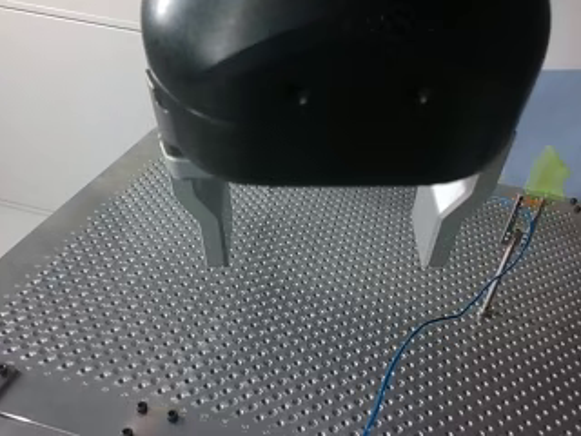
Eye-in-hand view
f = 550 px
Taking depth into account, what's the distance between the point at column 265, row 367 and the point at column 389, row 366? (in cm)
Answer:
13.6 centimetres.
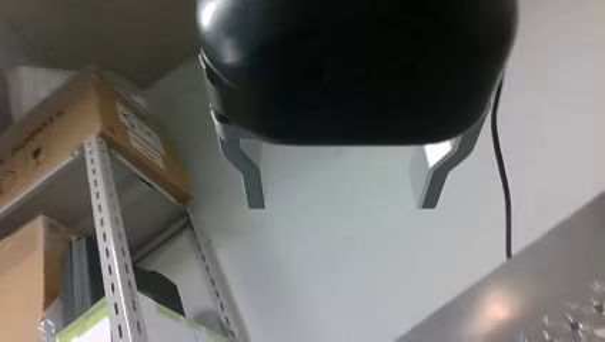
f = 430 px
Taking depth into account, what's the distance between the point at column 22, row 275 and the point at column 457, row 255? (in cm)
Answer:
107.0 centimetres.
